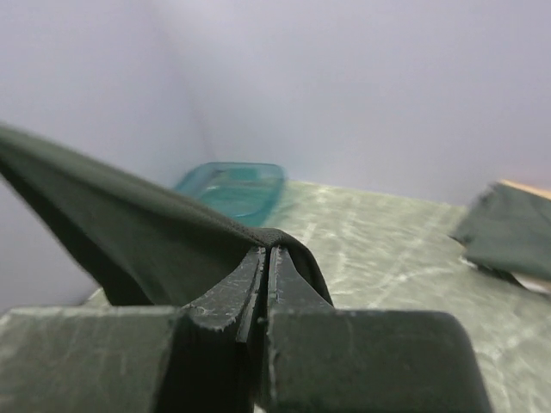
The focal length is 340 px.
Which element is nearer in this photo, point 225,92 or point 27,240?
point 27,240

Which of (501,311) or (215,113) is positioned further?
(215,113)

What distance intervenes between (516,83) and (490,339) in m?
0.479

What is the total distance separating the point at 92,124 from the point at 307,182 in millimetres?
636

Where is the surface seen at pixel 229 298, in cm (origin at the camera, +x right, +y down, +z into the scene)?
(-1.3, 2.3, 8.2)

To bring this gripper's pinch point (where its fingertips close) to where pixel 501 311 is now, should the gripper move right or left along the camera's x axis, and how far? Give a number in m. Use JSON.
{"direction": "right", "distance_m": 0.420}

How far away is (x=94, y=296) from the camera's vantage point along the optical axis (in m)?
0.939

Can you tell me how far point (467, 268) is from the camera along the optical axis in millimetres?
721

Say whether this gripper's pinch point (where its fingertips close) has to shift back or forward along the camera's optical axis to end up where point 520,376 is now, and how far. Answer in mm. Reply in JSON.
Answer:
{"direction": "forward", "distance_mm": 398}

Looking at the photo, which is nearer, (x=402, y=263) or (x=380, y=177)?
(x=402, y=263)

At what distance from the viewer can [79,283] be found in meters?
0.926

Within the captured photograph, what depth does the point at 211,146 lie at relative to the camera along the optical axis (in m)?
1.244

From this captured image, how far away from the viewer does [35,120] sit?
776mm

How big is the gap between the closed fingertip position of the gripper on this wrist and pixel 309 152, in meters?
0.889

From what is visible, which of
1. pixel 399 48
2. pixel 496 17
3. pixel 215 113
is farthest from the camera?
pixel 215 113

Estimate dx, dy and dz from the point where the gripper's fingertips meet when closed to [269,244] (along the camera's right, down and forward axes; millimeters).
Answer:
(0, -3, -16)

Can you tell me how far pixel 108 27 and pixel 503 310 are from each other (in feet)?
3.690

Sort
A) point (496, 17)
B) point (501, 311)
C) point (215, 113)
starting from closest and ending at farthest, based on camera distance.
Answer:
point (496, 17)
point (501, 311)
point (215, 113)

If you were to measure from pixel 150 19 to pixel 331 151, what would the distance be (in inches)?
25.49

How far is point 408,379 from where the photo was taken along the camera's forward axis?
29mm

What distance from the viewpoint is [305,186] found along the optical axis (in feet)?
3.572

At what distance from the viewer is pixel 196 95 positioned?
1109 millimetres

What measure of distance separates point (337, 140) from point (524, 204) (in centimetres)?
46.2

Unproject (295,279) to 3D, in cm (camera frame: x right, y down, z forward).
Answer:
(0.4, 2.1, 9.6)

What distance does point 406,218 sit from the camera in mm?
877

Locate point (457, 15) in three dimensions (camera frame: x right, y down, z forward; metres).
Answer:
(0.322, -0.350, 0.616)

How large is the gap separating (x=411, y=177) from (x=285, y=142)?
382 millimetres
